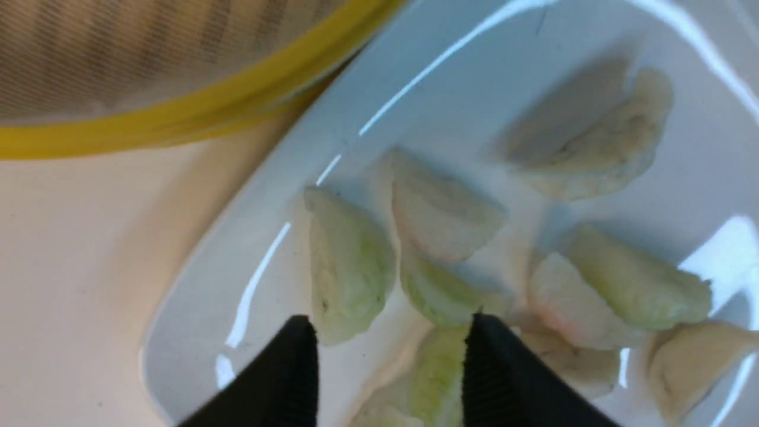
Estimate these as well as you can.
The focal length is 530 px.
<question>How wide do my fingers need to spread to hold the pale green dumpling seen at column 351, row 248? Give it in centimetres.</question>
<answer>Approx. 3.0 cm.</answer>
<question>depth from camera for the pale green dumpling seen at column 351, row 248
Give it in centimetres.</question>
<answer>Approx. 18.0 cm.</answer>
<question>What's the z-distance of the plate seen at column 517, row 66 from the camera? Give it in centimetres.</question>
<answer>Approx. 17.6 cm.</answer>
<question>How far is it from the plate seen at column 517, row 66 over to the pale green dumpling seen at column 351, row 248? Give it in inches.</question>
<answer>Approx. 3.2 in.</answer>
